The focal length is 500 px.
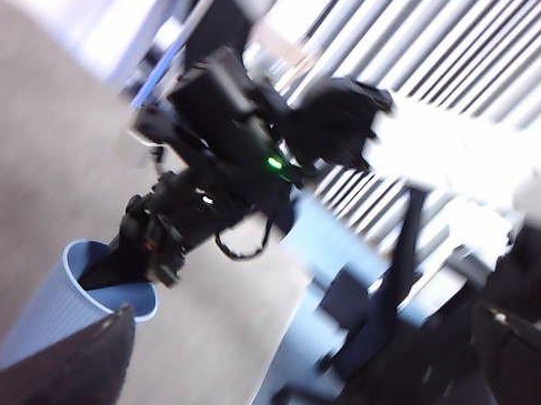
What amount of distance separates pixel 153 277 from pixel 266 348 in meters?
0.33

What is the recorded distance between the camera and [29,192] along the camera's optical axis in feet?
2.18

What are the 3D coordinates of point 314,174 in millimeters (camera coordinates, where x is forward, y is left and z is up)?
(404, -36, 22)

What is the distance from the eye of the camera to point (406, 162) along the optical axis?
1.343ft

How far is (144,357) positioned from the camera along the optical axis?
572mm

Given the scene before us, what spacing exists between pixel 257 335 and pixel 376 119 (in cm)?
44.0

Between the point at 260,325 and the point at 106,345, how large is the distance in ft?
2.15

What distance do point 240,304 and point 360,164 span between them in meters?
0.42

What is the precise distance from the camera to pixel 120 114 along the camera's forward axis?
3.206 feet

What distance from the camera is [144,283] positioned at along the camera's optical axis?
444 mm

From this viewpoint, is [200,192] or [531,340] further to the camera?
[200,192]

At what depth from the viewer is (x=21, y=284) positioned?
1.804ft

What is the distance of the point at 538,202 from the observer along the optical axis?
43.3 cm

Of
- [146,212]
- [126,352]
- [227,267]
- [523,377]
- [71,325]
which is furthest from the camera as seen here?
[227,267]

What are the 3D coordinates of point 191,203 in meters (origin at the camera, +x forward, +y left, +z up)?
(0.406, 0.062, -0.001)

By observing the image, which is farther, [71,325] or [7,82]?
[7,82]

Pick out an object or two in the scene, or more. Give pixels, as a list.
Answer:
- dark office chair (386, 396)

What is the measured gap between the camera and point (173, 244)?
0.42 metres
